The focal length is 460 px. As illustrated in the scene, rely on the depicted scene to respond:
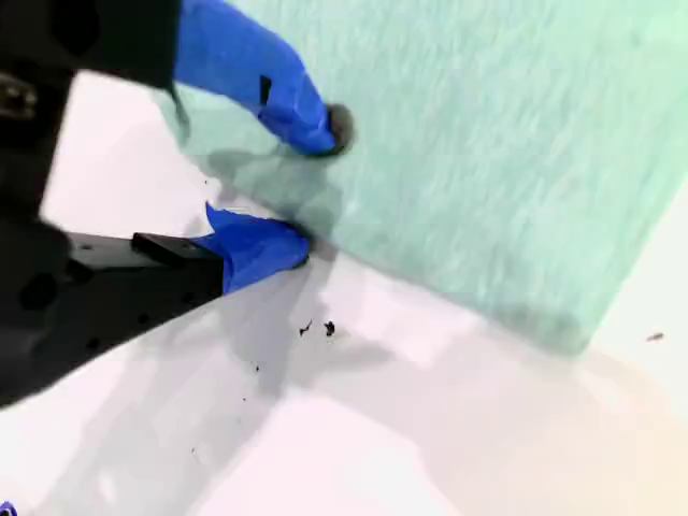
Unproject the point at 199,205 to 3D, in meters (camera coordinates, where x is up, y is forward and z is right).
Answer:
(0.018, 0.173, -0.063)

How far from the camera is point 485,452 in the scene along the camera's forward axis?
0.115 meters

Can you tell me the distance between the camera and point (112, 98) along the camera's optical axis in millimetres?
205

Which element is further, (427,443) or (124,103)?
(124,103)

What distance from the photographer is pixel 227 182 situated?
167 millimetres

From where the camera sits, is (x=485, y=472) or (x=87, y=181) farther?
(x=87, y=181)

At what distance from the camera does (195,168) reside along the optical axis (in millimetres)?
177

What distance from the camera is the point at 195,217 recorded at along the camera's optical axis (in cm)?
17.2

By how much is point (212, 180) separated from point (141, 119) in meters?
0.053

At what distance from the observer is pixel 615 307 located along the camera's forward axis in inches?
4.31

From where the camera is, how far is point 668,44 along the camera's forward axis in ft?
0.357

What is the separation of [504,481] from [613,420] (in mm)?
30

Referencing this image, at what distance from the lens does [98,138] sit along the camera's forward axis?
0.666 feet

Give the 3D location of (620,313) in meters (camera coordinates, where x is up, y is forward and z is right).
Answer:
(-0.017, 0.109, 0.059)

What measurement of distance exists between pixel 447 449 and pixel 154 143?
163 mm

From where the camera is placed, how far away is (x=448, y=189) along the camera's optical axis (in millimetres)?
121

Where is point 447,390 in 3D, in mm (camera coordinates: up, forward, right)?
(-41, 122, 21)

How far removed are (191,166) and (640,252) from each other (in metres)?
0.151

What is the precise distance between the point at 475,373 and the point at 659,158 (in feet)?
0.230

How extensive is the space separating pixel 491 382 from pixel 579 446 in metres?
0.023
